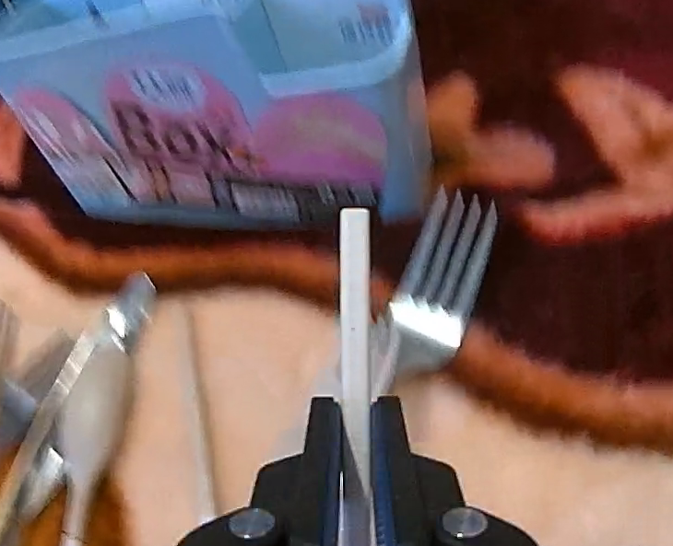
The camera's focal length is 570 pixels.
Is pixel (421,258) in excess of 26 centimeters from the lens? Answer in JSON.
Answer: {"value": false}
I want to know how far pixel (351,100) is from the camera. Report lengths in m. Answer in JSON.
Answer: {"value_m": 0.186}
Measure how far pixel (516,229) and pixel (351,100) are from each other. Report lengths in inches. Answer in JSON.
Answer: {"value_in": 3.0}
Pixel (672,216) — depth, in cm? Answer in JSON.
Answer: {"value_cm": 19.0}
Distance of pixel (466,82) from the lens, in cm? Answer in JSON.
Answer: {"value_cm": 26.8}
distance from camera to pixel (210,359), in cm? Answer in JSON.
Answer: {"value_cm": 20.5}
